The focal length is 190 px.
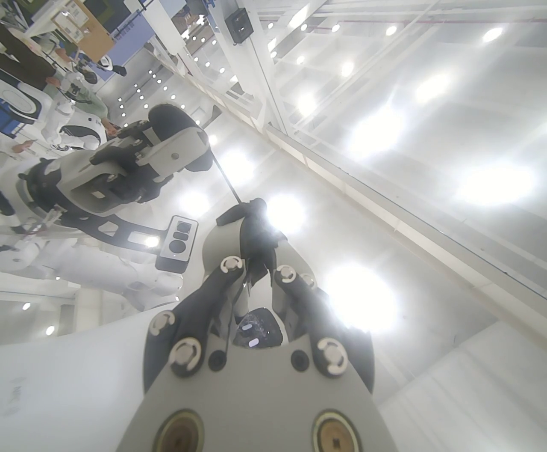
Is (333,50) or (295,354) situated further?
(333,50)

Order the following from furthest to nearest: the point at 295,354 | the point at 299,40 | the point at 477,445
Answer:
the point at 299,40
the point at 477,445
the point at 295,354

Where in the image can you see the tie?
(227, 182)

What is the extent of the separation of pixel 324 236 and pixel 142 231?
16.286 ft

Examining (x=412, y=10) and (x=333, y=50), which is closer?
(x=412, y=10)

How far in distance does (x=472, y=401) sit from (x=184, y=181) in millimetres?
7474

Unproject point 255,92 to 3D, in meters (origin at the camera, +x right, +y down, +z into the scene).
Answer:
(-0.200, -3.616, 5.243)

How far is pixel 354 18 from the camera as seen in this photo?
194.09 inches

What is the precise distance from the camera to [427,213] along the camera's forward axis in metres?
3.931

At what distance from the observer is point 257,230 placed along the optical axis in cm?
12.5

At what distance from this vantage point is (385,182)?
170.45 inches

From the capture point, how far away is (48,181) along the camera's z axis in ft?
0.516

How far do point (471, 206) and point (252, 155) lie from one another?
5123 millimetres

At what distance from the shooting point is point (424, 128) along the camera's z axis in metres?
3.998

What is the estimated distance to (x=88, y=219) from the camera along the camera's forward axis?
19.0cm

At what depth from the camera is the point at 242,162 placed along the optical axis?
19.086 feet

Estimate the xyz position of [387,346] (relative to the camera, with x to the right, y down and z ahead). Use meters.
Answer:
(2.652, 2.598, 4.054)

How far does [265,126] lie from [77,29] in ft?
15.864
